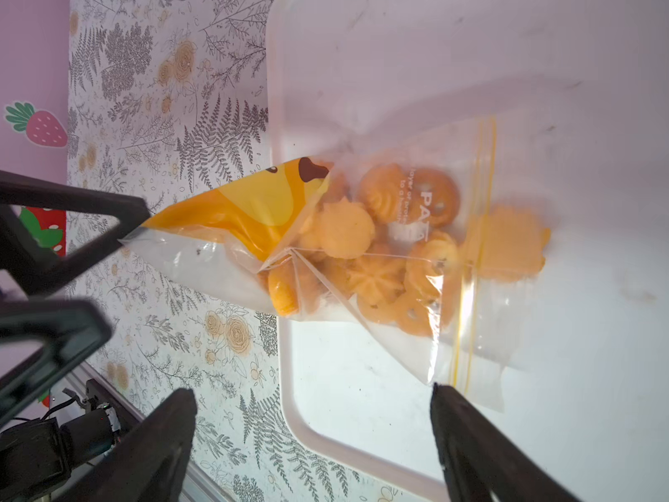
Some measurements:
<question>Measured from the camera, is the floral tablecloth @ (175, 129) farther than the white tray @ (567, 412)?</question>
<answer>Yes.</answer>
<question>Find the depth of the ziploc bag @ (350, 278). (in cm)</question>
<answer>Around 18.5 centimetres.</answer>
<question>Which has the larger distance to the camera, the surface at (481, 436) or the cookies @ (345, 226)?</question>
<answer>The cookies @ (345, 226) is the farther one.</answer>
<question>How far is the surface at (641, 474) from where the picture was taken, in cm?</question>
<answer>It's roughly 16.3 centimetres from the lens.</answer>
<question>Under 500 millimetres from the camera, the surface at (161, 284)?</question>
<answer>Yes.</answer>
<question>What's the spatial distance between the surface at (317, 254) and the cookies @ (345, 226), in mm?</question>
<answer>I'd say 24 millimetres.</answer>
